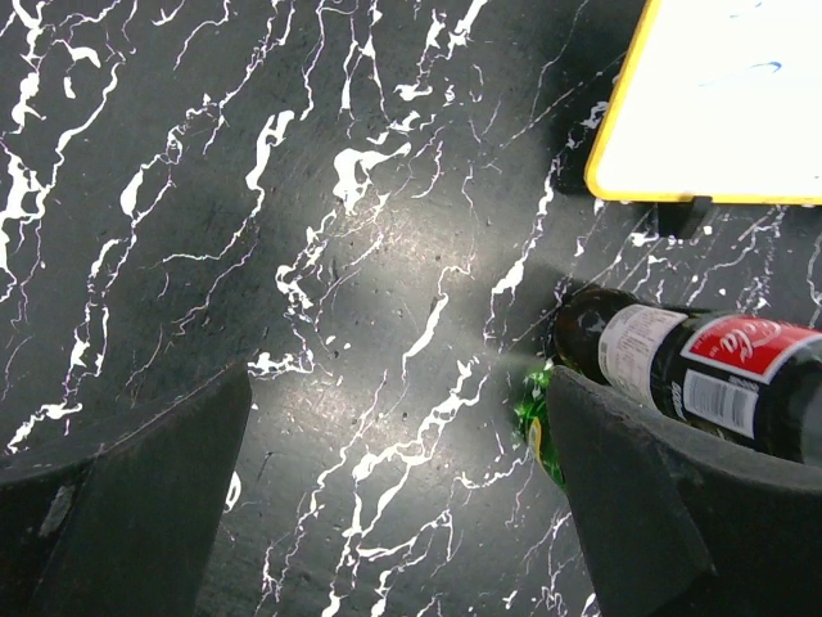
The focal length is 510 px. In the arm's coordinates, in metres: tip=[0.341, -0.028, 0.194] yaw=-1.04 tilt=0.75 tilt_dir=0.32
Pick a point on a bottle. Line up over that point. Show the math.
Bottle: pixel (735, 373)
Going straight down, the gripper lands at: (346, 303)
Offset right in the picture ~ 0.143 m
Offset up in the picture ~ -0.012 m
Picture right, in the arm's axes = (cos(yaw), sin(yaw)) = (cos(-1.04), sin(-1.04)) = (0.506, -0.862)
Picture up, in the arm's axes = (-sin(yaw), cos(yaw)) = (0.862, 0.506)
Move = offset right * picture right + offset up * picture up = 0.143 * (0.506, -0.862) + (-0.012) * (0.862, 0.506) = (0.062, -0.129) m
Target = tip + move = (0.341, -0.028) + (0.062, -0.129) = (0.403, -0.157) m
Distance to move = sqrt(0.062**2 + (-0.129)**2) = 0.143 m
Lined up before moving (within 0.02 m)? 0.143 >= 0.02, so no
